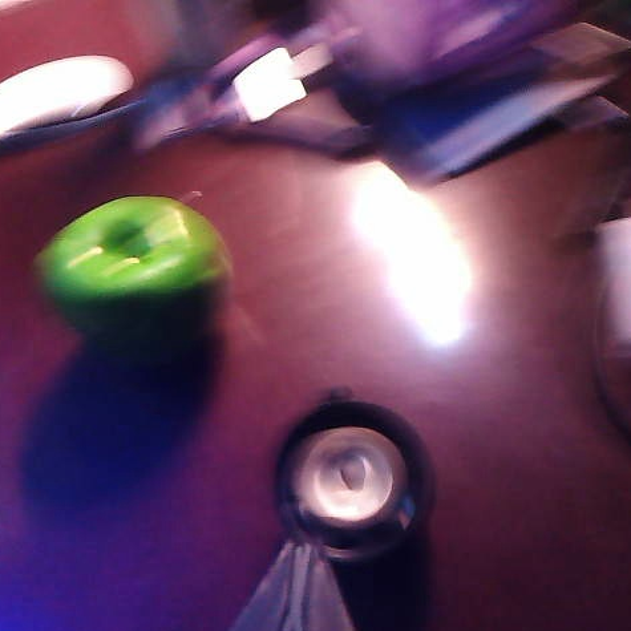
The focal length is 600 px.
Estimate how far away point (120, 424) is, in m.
0.31
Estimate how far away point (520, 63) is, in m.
0.44
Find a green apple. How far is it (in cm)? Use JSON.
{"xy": [134, 272], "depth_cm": 28.0}
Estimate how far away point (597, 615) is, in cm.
24.1
